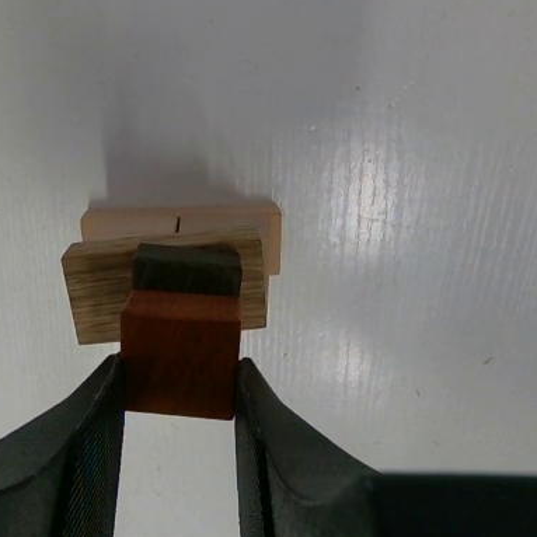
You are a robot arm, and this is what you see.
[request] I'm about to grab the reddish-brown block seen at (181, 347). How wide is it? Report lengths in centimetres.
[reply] I'd estimate 3.0 cm.
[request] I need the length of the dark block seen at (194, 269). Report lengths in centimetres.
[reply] close to 3.0 cm
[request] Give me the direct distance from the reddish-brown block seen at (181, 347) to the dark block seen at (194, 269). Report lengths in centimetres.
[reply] Best guess: 2.3 cm.
